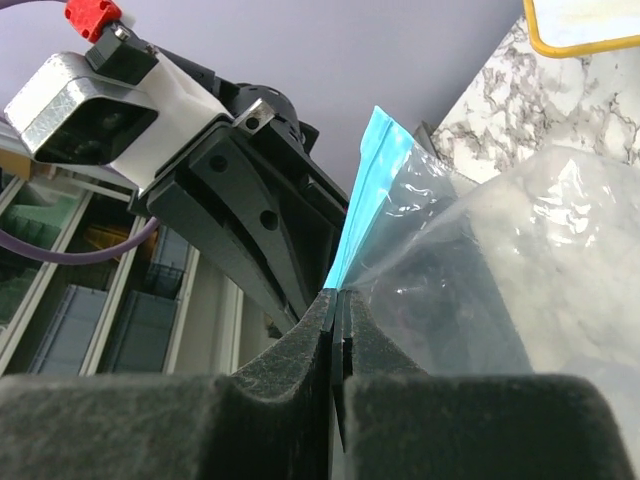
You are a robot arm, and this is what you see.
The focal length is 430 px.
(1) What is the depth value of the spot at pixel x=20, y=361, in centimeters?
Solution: 184.8 centimeters
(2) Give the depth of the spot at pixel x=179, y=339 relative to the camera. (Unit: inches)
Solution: 85.3 inches
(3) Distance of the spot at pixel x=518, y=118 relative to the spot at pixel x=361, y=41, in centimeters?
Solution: 26.2 centimeters
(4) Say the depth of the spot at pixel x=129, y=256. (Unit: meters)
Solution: 2.389 meters
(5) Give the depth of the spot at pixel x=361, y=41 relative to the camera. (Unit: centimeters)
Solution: 64.2 centimeters
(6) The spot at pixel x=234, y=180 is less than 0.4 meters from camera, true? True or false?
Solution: True
